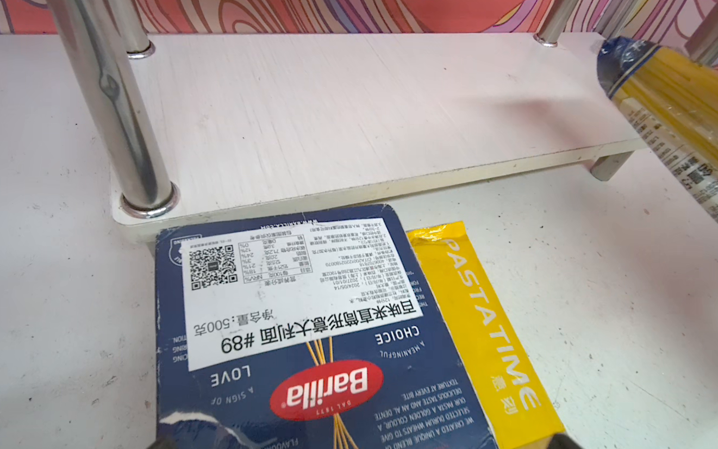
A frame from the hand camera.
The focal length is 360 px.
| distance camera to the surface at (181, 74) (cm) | 29.8 |
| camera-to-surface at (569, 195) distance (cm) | 39.2 |
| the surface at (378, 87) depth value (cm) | 34.0 |
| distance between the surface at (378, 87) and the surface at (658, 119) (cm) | 21.1 |
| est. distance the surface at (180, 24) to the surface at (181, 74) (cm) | 24.3 |
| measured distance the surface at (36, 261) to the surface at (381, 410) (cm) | 24.9 |
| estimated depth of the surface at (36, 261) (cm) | 24.3 |
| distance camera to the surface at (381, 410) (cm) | 15.6 |
